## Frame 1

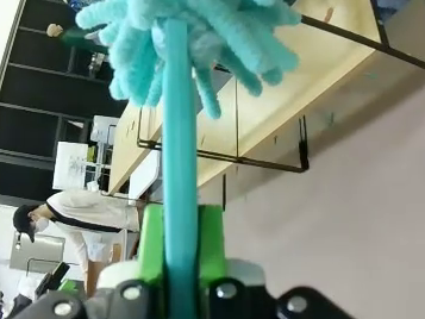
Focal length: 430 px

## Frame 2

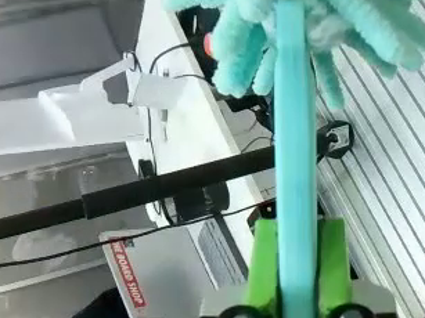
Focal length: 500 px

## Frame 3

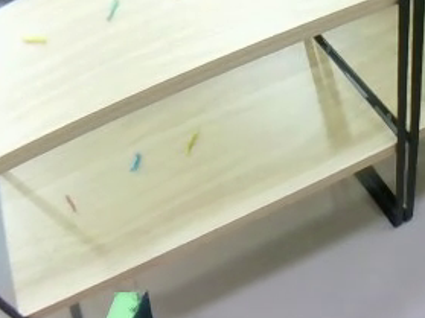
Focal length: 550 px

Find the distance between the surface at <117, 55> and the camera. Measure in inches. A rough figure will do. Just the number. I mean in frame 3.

16

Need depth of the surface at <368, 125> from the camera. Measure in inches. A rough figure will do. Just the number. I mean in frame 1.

28

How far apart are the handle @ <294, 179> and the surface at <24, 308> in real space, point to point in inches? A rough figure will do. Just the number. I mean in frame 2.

105

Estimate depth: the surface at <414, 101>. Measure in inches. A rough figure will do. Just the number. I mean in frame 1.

24

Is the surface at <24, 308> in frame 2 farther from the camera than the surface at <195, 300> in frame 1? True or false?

true

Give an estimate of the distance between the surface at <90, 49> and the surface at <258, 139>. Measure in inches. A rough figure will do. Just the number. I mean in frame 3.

8

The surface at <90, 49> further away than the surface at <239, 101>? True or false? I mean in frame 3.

false

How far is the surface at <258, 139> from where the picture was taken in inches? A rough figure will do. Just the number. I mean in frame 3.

22

